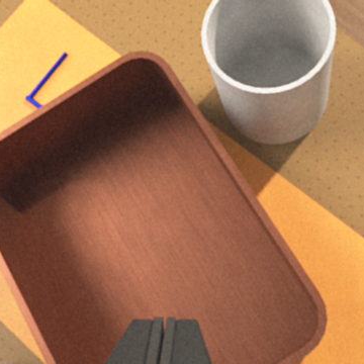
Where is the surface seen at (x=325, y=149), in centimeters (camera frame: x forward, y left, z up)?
(46.5, -11.6, 2.7)

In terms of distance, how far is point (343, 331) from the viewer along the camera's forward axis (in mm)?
429

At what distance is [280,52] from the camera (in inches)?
19.23

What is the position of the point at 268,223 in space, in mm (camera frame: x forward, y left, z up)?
(378, -56, -27)

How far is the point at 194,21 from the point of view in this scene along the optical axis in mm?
515

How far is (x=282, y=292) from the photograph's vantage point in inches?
17.37

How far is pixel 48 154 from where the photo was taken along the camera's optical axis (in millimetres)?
486

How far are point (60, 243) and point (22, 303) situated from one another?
93 mm

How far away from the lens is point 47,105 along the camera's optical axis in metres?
0.43

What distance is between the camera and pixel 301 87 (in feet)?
1.23

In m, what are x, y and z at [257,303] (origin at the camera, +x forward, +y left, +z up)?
(0.443, -0.057, -0.093)

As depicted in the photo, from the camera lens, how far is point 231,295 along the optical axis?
44.8 centimetres

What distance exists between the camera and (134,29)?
0.53 metres
